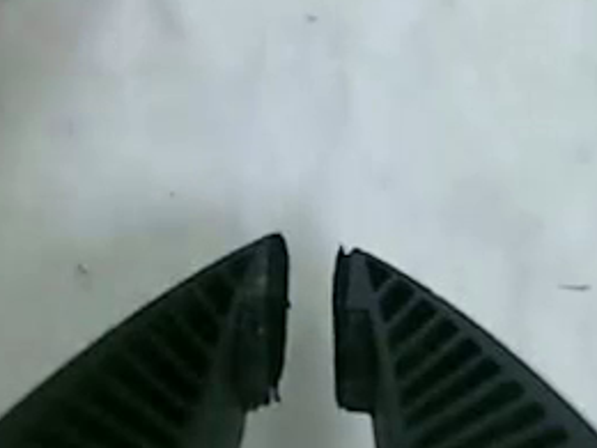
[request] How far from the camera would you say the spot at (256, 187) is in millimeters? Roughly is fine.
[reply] Somewhere near 184 mm.
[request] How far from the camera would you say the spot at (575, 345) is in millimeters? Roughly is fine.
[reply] Somewhere near 175 mm.
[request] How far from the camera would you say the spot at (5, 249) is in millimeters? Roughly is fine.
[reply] Somewhere near 190 mm.
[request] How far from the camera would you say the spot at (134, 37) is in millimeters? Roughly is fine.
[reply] Somewhere near 190 mm.
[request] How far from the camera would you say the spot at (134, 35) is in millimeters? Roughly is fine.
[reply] Somewhere near 190 mm.
